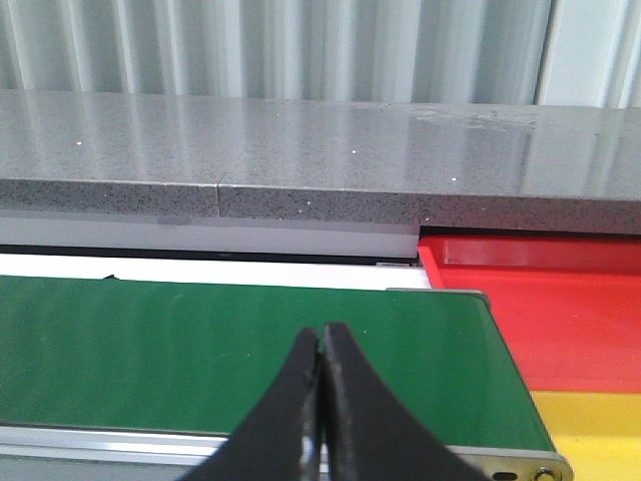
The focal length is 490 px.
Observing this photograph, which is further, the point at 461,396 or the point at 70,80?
the point at 70,80

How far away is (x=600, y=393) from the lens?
0.34 m

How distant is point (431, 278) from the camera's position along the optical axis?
1.577ft

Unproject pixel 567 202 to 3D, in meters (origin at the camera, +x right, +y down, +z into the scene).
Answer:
(0.256, -0.027, 0.510)

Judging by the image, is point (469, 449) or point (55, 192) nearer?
point (469, 449)

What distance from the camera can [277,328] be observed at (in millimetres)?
336

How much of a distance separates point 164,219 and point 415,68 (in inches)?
23.99

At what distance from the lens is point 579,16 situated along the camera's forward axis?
889mm

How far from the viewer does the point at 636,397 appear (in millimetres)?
333

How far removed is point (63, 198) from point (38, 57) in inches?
23.06

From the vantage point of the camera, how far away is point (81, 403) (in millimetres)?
270

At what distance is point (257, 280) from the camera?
539 millimetres

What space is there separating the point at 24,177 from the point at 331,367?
558 mm

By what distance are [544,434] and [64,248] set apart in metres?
0.54

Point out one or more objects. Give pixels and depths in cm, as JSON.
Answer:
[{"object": "yellow tray", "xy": [591, 421], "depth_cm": 33.7}, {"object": "belt", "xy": [200, 341], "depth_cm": 32.2}, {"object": "red tray", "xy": [546, 301], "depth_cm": 49.9}]

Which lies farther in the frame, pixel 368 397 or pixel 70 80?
pixel 70 80

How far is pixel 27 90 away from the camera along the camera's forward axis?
38.75 inches

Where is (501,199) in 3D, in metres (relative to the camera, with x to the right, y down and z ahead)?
(0.191, -0.030, 0.515)
